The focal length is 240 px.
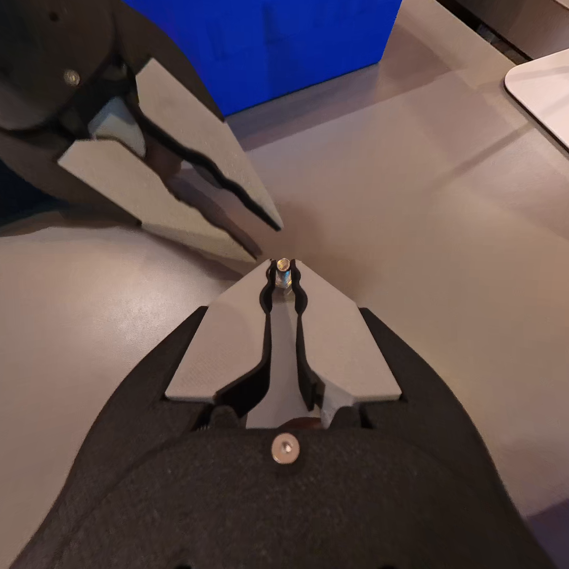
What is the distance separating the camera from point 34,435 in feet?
0.547

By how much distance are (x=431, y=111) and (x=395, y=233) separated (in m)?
0.150

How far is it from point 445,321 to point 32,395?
309 mm

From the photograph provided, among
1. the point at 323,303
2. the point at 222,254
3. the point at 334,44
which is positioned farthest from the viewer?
the point at 334,44

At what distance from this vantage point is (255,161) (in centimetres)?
23.6

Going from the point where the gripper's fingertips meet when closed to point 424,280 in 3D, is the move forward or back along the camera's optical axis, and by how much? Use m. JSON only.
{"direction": "forward", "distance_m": 0.034}

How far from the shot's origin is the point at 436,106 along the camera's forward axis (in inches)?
9.63

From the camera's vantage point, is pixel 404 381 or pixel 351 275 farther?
pixel 351 275

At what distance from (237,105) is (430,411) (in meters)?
0.302

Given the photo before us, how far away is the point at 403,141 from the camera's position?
23.3 cm

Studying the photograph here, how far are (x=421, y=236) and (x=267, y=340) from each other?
179mm

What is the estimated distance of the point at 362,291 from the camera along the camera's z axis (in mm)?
187

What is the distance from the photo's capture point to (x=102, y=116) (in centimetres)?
12.4

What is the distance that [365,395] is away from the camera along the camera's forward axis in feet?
0.211

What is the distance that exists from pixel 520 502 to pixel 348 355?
17.1 centimetres

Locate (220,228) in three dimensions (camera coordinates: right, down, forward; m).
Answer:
(-0.035, -0.031, 0.131)

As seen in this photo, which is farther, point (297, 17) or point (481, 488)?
point (297, 17)

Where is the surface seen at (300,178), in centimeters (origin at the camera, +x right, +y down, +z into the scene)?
(1.5, -10.0, 22.6)

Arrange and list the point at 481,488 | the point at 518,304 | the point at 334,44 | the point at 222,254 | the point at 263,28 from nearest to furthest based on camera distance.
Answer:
the point at 481,488, the point at 222,254, the point at 518,304, the point at 263,28, the point at 334,44

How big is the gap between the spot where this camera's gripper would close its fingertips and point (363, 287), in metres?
0.074

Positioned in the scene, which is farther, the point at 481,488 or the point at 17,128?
the point at 17,128

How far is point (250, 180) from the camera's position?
0.134 metres

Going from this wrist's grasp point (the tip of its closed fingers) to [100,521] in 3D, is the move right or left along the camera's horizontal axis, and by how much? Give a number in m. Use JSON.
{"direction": "left", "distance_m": 0.031}

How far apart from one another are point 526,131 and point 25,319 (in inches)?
18.78

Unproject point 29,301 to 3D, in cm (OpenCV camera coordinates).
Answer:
(-21.4, 1.4, 20.0)

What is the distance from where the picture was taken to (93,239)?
217 mm

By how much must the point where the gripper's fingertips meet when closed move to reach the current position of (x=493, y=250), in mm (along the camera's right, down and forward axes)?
(168, -12, 39)
